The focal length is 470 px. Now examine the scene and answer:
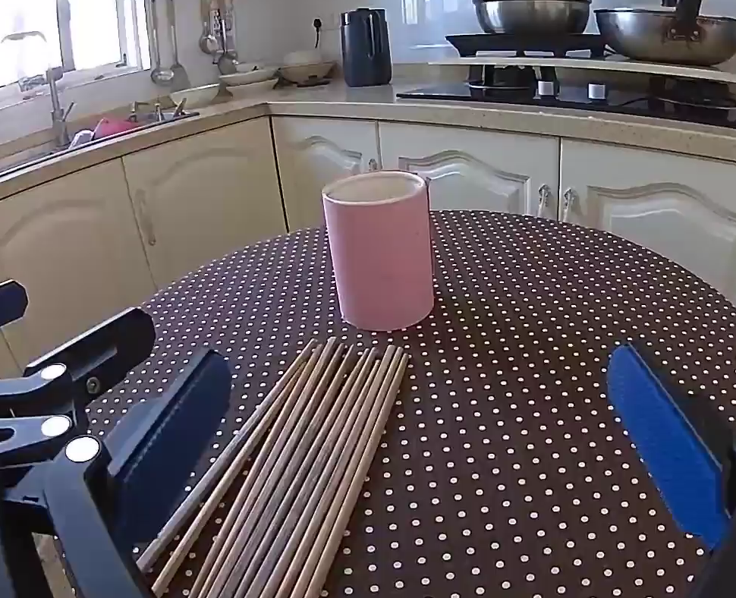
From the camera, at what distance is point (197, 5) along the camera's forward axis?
4.594 feet

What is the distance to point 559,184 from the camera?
715 millimetres

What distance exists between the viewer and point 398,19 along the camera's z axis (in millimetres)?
1427

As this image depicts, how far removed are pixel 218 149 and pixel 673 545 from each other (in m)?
1.20

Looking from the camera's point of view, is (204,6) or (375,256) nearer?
(375,256)

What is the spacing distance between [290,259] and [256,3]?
5.093 feet

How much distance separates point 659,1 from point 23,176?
1.56 meters

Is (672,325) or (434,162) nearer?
(672,325)

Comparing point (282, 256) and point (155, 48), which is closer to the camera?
point (282, 256)

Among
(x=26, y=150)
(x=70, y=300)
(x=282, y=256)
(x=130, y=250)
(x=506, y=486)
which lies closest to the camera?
(x=506, y=486)

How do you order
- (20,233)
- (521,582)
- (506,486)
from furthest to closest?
(20,233), (506,486), (521,582)

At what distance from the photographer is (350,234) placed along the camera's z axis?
34.6 cm

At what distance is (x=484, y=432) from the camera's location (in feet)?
0.91

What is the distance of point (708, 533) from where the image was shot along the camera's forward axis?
58 mm

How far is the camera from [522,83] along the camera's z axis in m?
0.93

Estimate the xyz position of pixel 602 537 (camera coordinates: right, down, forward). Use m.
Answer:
(0.112, 0.127, 0.194)

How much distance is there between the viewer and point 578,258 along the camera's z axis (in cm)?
43.9

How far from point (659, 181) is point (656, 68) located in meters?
0.21

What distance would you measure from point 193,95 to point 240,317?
3.820 ft

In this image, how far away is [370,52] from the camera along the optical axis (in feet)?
3.93

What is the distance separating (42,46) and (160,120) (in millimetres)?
521

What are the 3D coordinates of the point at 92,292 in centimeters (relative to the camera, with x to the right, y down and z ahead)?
(-65.9, 1.3, 98.5)

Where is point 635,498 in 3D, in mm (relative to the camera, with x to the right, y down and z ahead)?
(138, 116, 208)
